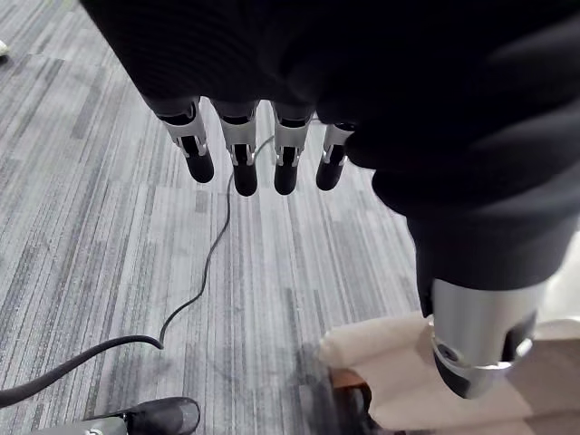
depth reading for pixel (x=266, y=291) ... 680 millimetres.
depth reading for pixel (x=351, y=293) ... 744 millimetres.
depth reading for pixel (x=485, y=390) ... 85 millimetres.
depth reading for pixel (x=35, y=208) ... 624 millimetres.
